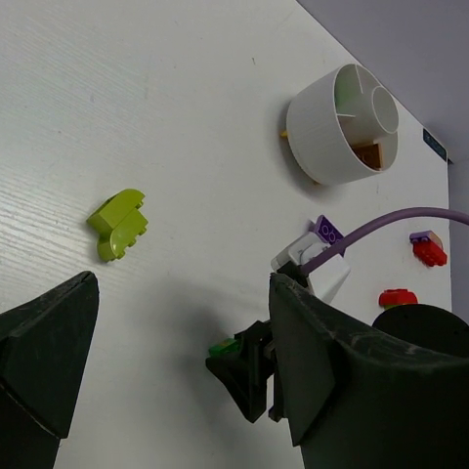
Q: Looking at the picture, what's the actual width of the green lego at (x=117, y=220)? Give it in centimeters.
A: Looks like 4.1 centimeters.
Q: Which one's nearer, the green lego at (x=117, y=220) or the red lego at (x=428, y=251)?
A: The green lego is in front.
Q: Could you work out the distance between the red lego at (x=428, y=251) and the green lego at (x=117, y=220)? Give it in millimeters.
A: roughly 604 millimeters
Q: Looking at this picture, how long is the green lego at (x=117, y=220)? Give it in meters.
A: I'd guess 0.059 meters.
